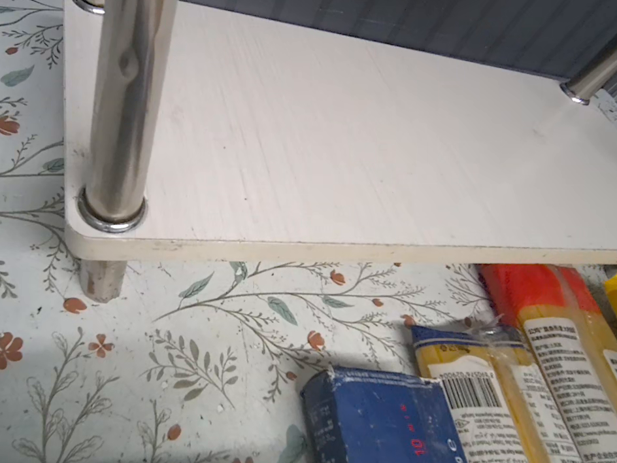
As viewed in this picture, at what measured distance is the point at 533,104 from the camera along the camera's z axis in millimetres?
457

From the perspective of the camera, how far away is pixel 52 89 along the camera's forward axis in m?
0.30

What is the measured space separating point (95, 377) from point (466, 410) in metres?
0.20

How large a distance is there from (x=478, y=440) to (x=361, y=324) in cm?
8.6

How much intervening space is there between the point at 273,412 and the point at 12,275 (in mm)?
157

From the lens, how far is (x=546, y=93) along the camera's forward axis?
0.49 m

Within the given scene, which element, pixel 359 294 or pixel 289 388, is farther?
pixel 359 294

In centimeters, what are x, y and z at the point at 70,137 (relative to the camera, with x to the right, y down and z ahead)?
(-11.5, -4.3, 19.6)

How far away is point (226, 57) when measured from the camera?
0.962ft

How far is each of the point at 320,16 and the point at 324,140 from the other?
33.7 cm

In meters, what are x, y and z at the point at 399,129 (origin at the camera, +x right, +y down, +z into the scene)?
(0.058, -0.064, 0.333)

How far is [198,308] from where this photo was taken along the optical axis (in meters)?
0.25

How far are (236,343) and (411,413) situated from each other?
9.6 centimetres

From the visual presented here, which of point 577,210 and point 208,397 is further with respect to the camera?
point 577,210

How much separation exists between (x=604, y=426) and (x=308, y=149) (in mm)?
236

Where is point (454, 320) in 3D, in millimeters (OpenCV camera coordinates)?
(99, 61, 344)

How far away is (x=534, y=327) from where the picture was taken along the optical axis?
343mm

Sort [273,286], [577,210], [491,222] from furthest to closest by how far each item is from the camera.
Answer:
[577,210] → [491,222] → [273,286]

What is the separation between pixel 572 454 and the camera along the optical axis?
28.0 centimetres

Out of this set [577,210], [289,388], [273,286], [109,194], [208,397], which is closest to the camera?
[109,194]

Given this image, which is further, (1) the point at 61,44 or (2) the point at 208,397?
(1) the point at 61,44

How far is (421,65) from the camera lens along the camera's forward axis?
0.41m

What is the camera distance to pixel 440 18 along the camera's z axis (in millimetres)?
639
